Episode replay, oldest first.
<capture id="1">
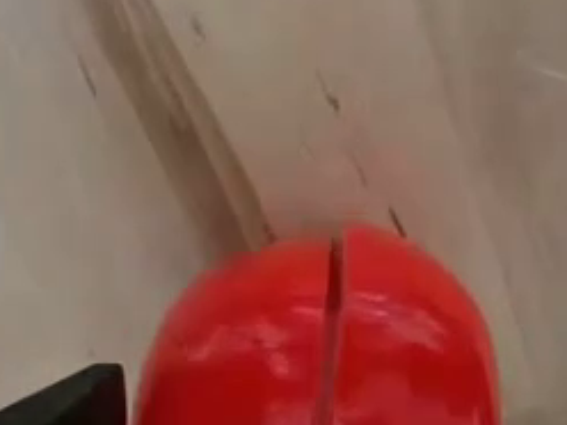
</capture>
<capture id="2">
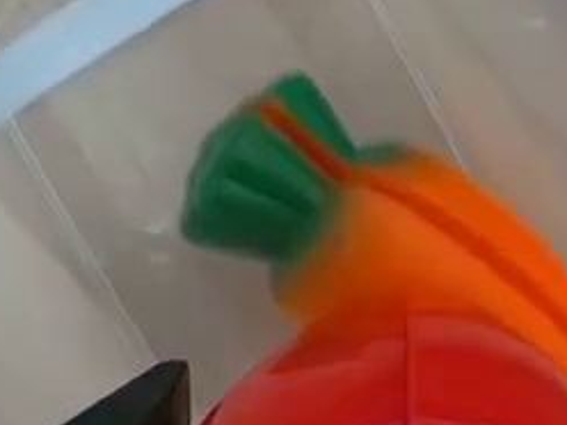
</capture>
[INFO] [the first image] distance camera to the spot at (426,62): 0.141 meters.
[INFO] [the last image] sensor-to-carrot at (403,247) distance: 0.117 meters.
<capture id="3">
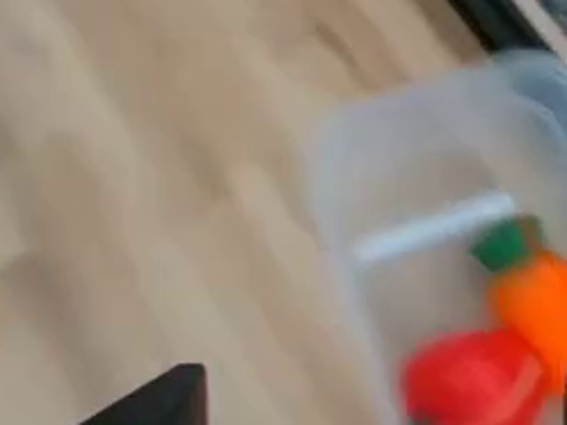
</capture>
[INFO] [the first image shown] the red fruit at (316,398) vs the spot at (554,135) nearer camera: The red fruit at (316,398).
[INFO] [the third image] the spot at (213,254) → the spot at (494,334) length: 0.143 meters.
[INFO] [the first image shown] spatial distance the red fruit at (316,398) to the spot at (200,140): 0.063 meters.
